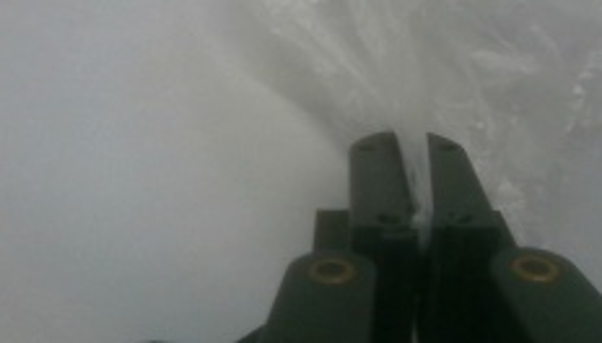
Prompt: Check: the spot at (x=338, y=11) nearer than 0.047 metres to camera? (Y/N)
Response: N

Prompt: In this image, is the spot at (x=595, y=24) over 0.04 metres away from the camera? (Y/N)
Response: Y

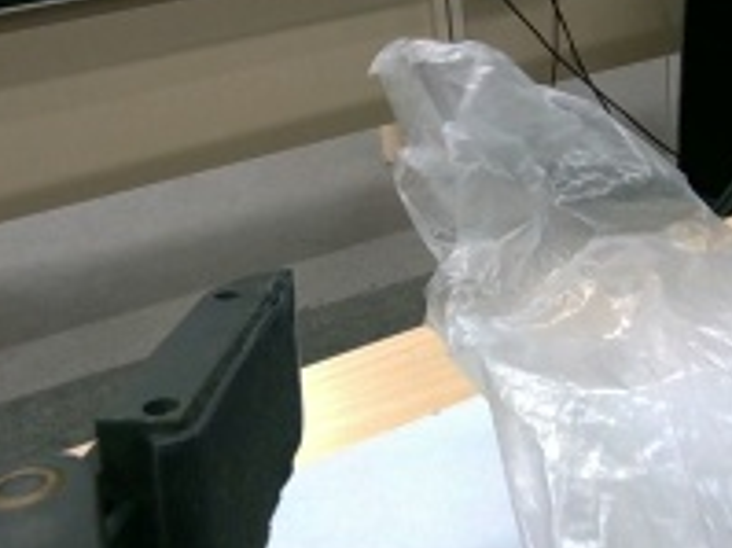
Prompt: Check: the spot at (x=255, y=42) nearer than 0.6 metres to camera? (Y/N)
Response: N

Prompt: In this image, is the spot at (x=31, y=490) over 0.04 metres away from the camera? (Y/N)
Response: Y

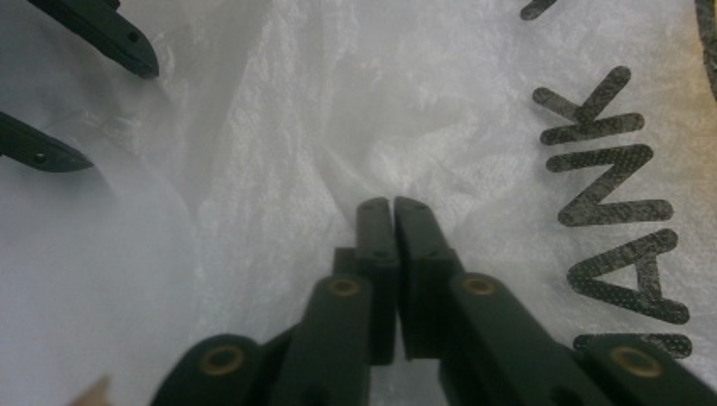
Prompt: Check: the spot at (x=254, y=87) nearer than 0.21 metres to camera? (Y/N)
Response: Y

Prompt: In this image, is the spot at (x=359, y=208) over 0.2 metres away from the camera? (Y/N)
Response: N

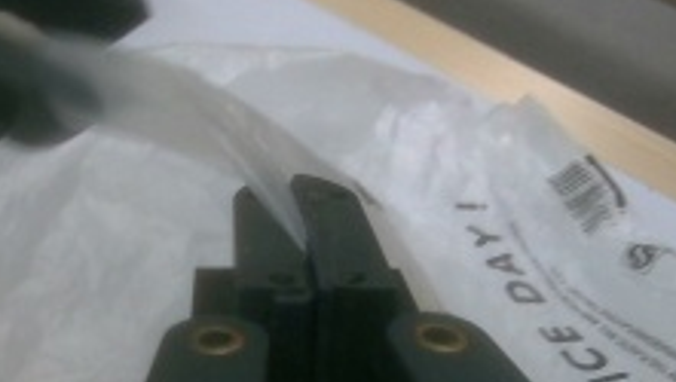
Prompt: Check: the spot at (x=353, y=197) nearer than 0.19 metres to camera? (Y/N)
Response: Y

Prompt: In this image, is the spot at (x=490, y=316) over 0.6 metres away from the camera? (Y/N)
Response: N

